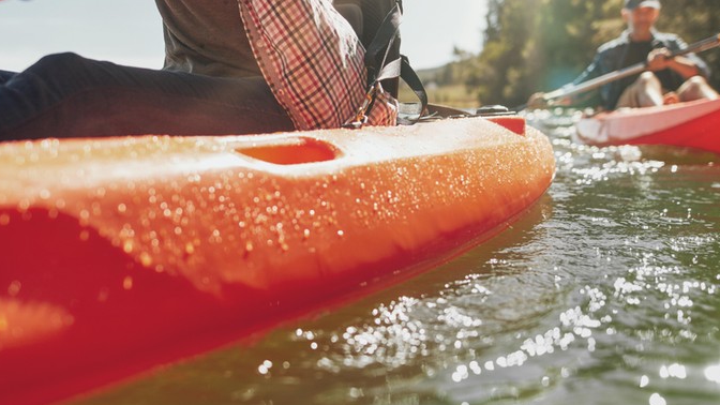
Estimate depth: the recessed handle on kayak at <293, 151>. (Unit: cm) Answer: The recessed handle on kayak at <293, 151> appears at a camera distance of 150.5 centimeters.
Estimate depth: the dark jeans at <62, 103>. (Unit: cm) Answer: The dark jeans at <62, 103> appears at a camera distance of 140.6 centimeters.
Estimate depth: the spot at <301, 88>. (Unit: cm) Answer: The spot at <301, 88> appears at a camera distance of 163.0 centimeters.
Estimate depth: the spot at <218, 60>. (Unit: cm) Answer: The spot at <218, 60> appears at a camera distance of 176.3 centimeters.
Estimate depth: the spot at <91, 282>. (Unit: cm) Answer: The spot at <91, 282> appears at a camera distance of 116.3 centimeters.
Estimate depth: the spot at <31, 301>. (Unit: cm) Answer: The spot at <31, 301> appears at a camera distance of 111.3 centimeters.
